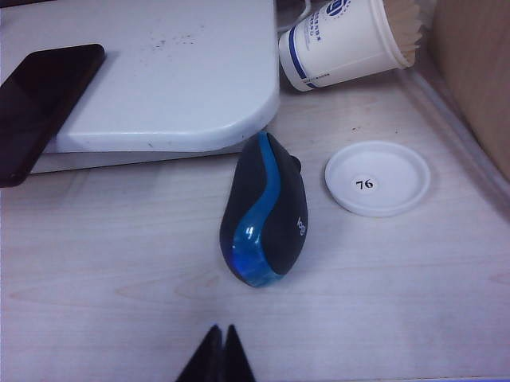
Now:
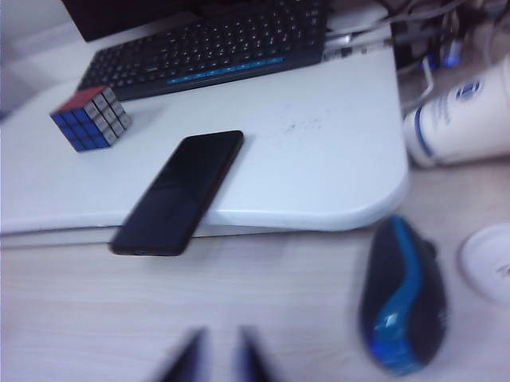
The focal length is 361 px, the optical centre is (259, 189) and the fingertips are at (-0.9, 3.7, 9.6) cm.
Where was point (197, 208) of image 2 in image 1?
[41, 132]
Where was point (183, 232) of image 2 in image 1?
[22, 159]
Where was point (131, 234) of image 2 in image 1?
out of view
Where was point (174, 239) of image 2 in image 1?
[11, 168]
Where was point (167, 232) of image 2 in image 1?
[3, 161]
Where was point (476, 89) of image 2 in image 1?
[344, 2]
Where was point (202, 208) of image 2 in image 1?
[48, 131]
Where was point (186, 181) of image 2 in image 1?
[31, 102]
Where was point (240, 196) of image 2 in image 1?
[97, 117]
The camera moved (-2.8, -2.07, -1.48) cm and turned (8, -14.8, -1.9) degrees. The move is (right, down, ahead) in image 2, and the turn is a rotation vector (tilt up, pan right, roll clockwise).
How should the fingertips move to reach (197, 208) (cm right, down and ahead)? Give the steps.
In image 1: (41, 132)
Lens distortion: small
With the camera's turn undone = (41, 132) rotated by (-8, 14.8, 1.9) degrees = (156, 182)
Shift in x = 156 - 197 = -41 px
Pixels from centre = 156 - 259 = -103 px
Depth = (focal length × move right - pixels from centre × move ahead) / shift = (361 × (-2.8) - (-103) × (-1.48)) / (-41) = (-1010.8 - 152.44) / (-41) = -1163.24 / (-41) = 28.4 cm
Right of the camera = (x - centre x) × depth / focal length = (197 - 259) × 28.4 / 361 = -4.9 cm
Down from the camera = (y - centre y) × depth / focal length = (208 - 189) × 28.4 / 361 = 1.5 cm
From the fingertips = (right, down, depth) - fingertips = (-4.9, 1.5, 28.4) - (-0.9, 3.7, 9.6) = (-4.0, -2.2, 18.8) cm
Between the fingers? no
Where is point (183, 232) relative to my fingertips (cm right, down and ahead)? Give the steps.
In image 1: (22, 159)
Lens distortion: small
With the camera's turn undone = (22, 159) rotated by (-8, 14.8, 1.9) degrees = (139, 205)
Shift in x = 139 - 183 = -44 px
Pixels from centre = 139 - 259 = -120 px
Depth = (focal length × move right - pixels from centre × move ahead) / shift = (361 × (-2.8) - (-120) × (-1.48)) / (-44) = (-1010.8 - 177.6) / (-44) = -1188.4 / (-44) = 27.0 cm
Right of the camera = (x - centre x) × depth / focal length = (183 - 259) × 27.0 / 361 = -5.7 cm
Down from the camera = (y - centre y) × depth / focal length = (232 - 189) × 27.0 / 361 = 3.2 cm
From the fingertips = (right, down, depth) - fingertips = (-5.7, 3.2, 27.0) - (-0.9, 3.7, 9.6) = (-4.8, -0.5, 17.4) cm
Between the fingers? no
